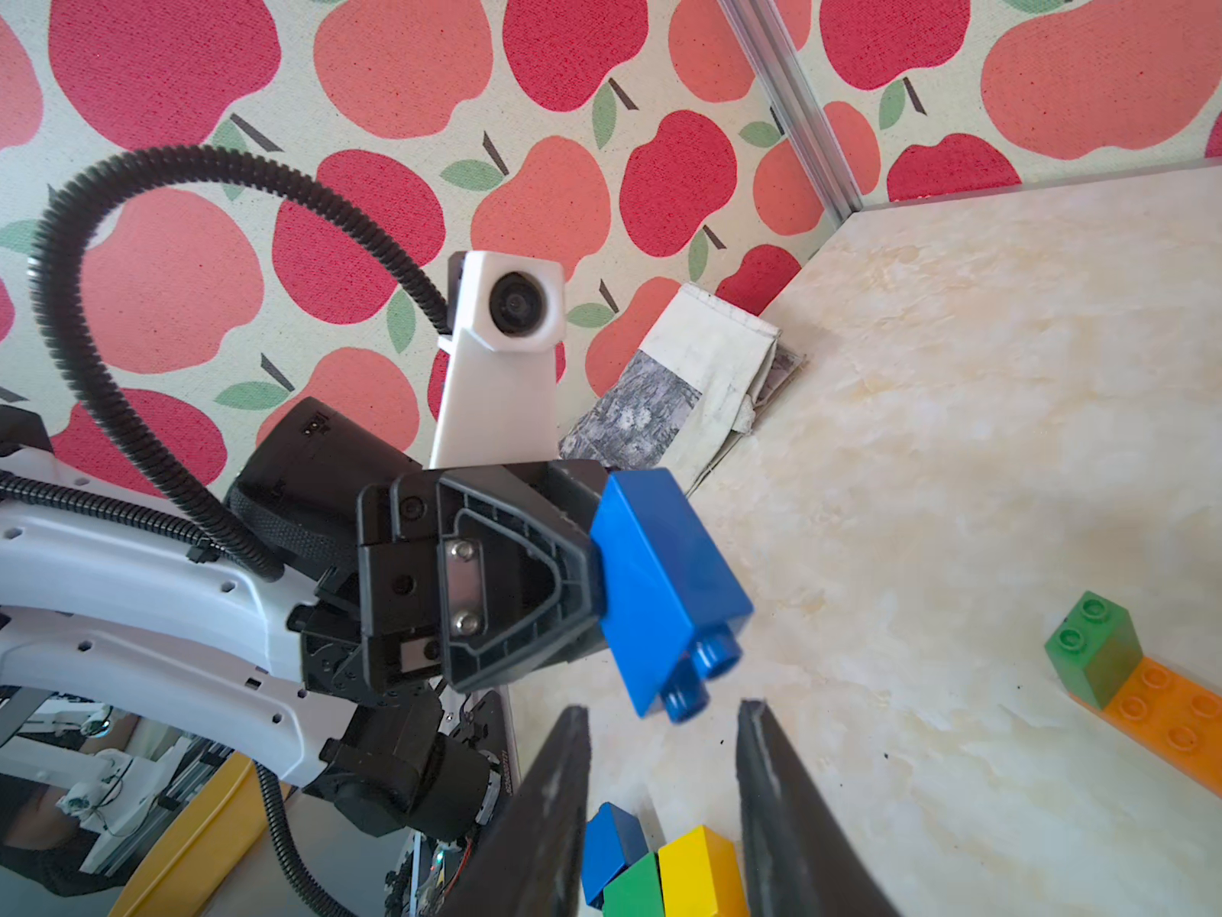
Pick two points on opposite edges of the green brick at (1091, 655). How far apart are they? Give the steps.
Actual size ~ 4.2 cm
Edge pixels: (1065, 689), (1126, 610)
Size in the image = sqrt((1126 - 1065)**2 + (689 - 610)**2) = 100 px
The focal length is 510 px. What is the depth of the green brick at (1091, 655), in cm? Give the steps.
Distance = focal length * actual size / size in the image = 510 * 4.2 / 100 = 21.4 cm
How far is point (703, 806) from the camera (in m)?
0.32
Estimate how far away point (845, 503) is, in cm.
40.5
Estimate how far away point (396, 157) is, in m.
0.56
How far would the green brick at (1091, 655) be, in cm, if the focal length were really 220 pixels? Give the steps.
Distance = focal length * actual size / size in the image = 220 * 4.2 / 100 = 9.2 cm
